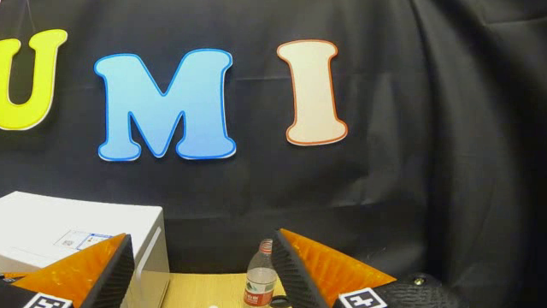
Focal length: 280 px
Let me know whether the bottle seen at <260, 287> is farther from the camera than 100 cm.
no

distance from camera to pixel <242, 243>?
66.9 cm.

Which sits closer to the camera, the microwave oven seen at <59, 236> or pixel <391, 167>, in this frame?
The microwave oven seen at <59, 236> is closer.

Camera distance of pixel <408, 157>?
Looks like 70.9 cm.

For this image, is pixel <92, 270> less than 20 cm away from the camera?
yes

Quick one: depth of pixel <12, 5>?
Roughly 39.4 cm from the viewpoint.

How far is pixel <320, 128> from where the picture was taken?
67.8 cm or so.

distance from camera to pixel <244, 202>?
Approximately 66.0 cm.

